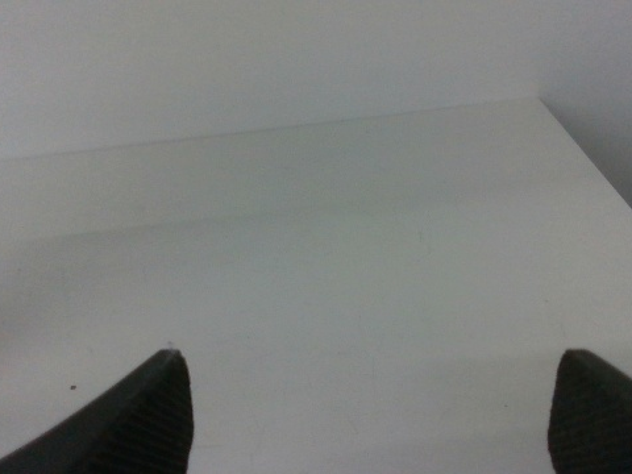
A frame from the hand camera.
What's the depth to point (608, 419)? Use a full sentence.
In camera coordinates, point (608, 419) has a depth of 9.5 centimetres.

Determine whether point (437, 370) is positioned farther from the camera than point (153, 45). Write 1 for yes and 0 for no.
0

What is the depth value of point (552, 120)? Use a full sentence.
Relative to the camera, point (552, 120) sits at a depth of 56.8 centimetres.

